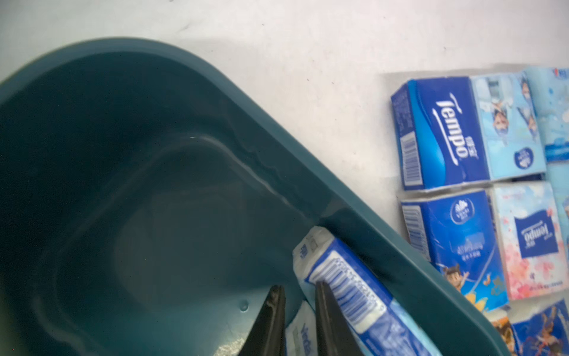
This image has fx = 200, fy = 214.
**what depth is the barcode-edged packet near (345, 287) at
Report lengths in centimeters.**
9.0 cm

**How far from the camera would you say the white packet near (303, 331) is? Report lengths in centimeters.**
10.5 cm

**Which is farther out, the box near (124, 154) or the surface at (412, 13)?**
the surface at (412, 13)

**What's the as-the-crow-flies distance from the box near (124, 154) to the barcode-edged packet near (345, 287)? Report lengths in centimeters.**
13.9 cm

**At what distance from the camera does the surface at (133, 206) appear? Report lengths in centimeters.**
12.0 cm

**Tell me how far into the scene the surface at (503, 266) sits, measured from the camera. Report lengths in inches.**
5.2 in

